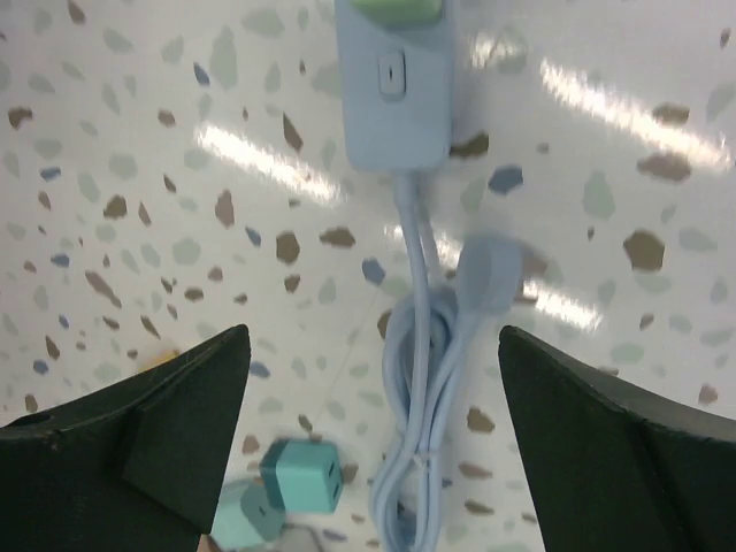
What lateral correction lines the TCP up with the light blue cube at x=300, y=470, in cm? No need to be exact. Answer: 5 cm to the left.
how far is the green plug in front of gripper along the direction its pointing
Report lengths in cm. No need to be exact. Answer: 10 cm.
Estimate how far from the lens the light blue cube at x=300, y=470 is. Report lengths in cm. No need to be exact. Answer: 28 cm.
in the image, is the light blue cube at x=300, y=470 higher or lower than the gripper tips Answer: Lower.
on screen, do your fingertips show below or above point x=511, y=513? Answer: Above.
